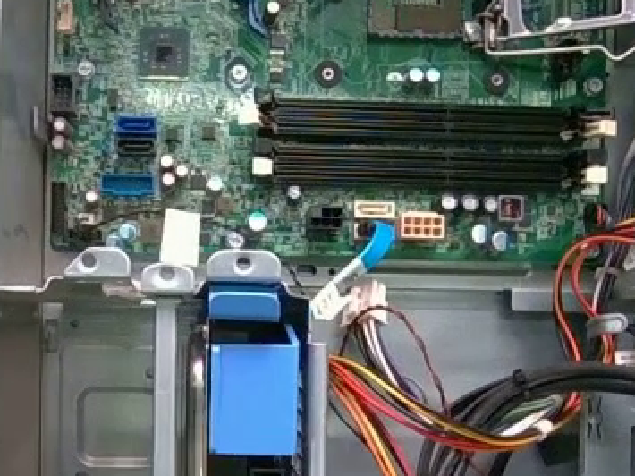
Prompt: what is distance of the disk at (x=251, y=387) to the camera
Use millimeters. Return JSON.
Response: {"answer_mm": 165}

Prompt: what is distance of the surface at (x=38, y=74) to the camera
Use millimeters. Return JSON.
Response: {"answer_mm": 288}

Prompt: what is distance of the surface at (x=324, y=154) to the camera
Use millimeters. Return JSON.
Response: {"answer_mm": 315}

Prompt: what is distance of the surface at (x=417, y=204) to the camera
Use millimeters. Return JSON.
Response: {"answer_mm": 323}

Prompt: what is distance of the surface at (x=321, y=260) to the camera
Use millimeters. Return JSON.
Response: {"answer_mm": 323}

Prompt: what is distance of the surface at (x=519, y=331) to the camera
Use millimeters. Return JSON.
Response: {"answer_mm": 337}

